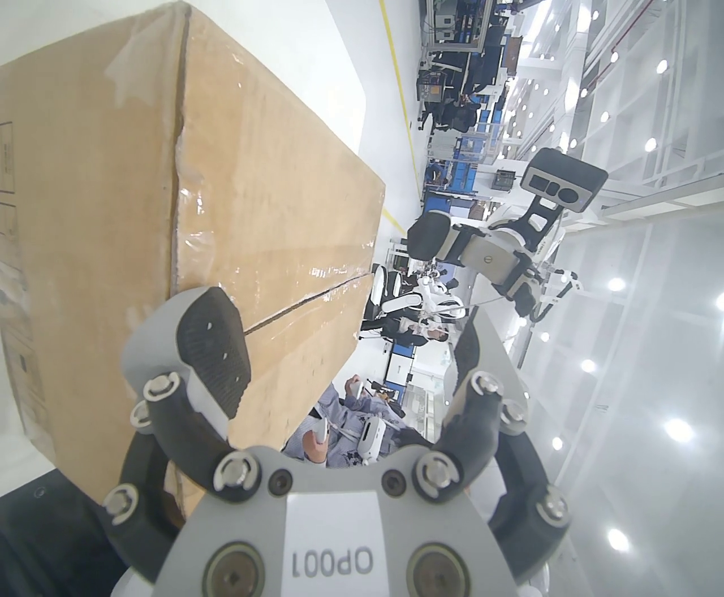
the depth at the spot at (625,384), in metres? Format: JSON Answer: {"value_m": 4.37}
For the spot at (458,129) and the spot at (435,72), which is farther from the camera? Format: JSON Answer: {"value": "spot at (458,129)"}
Compare the depth of the spot at (292,470) and the spot at (595,315). Which is farther? Format: JSON Answer: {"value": "spot at (595,315)"}
